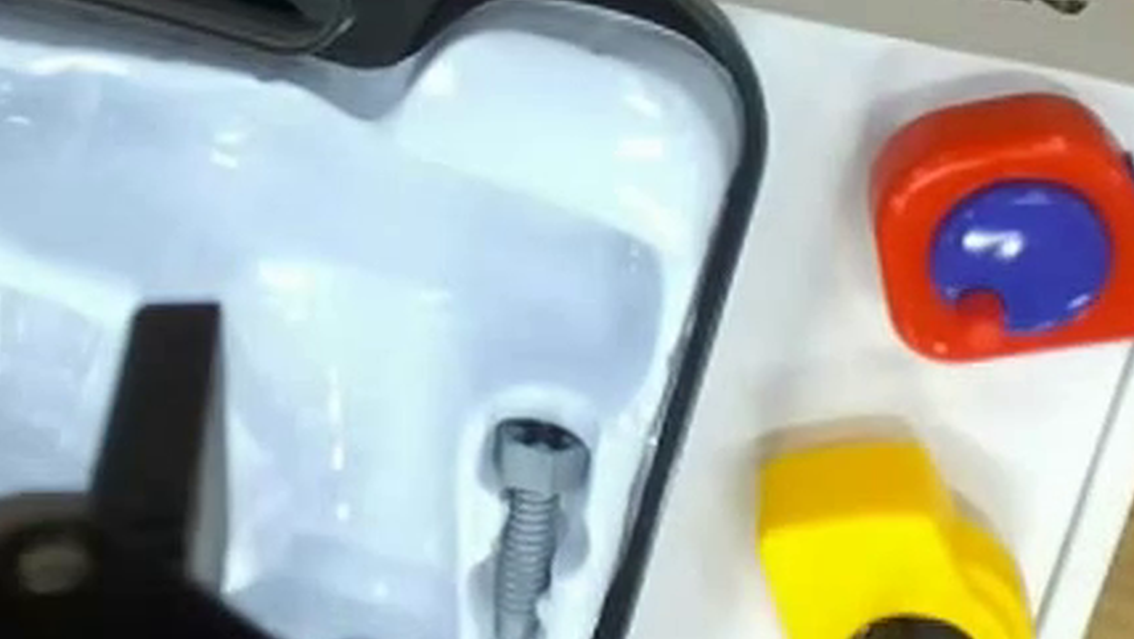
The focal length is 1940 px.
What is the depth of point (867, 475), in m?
0.421
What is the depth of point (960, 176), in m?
0.387
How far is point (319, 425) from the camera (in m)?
0.440
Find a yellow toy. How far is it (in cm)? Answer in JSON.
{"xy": [888, 563], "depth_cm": 41.5}
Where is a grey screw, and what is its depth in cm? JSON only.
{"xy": [536, 452], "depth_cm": 39.7}
